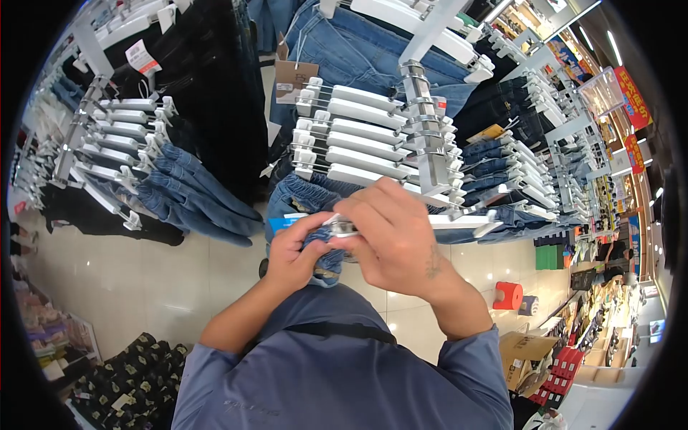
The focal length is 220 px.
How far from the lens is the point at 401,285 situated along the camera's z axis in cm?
18.0

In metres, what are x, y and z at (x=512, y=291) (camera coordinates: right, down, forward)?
(1.693, 0.701, 1.592)

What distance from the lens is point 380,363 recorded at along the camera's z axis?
0.255 metres

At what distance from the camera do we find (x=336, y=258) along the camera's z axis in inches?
11.19

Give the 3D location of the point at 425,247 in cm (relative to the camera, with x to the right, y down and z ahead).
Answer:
(7.2, 2.3, 17.6)

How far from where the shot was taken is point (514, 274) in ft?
6.767

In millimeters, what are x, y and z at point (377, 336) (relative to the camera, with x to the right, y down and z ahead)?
(67, 210, 356)

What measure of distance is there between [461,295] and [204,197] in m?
0.548

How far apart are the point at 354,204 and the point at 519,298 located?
2432 mm

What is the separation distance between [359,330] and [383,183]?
0.267 metres

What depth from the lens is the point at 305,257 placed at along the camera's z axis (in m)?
0.263

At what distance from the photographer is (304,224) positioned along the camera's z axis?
25.4 cm

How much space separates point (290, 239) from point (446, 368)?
302mm

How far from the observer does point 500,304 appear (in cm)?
173.4

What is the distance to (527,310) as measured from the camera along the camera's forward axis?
69.20 inches

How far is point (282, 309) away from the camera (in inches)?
15.33

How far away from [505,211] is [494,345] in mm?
355
